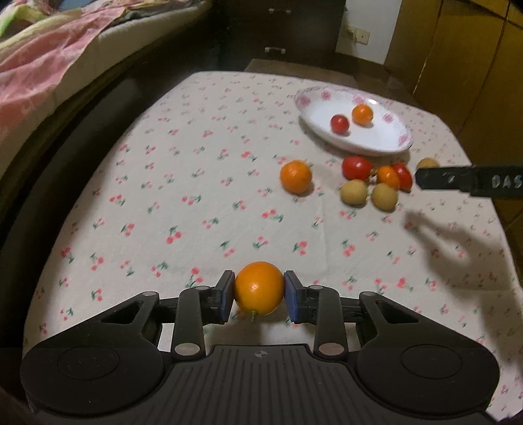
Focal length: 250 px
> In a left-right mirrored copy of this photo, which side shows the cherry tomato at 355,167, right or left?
Left
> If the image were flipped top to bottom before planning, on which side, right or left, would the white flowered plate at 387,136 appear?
Right
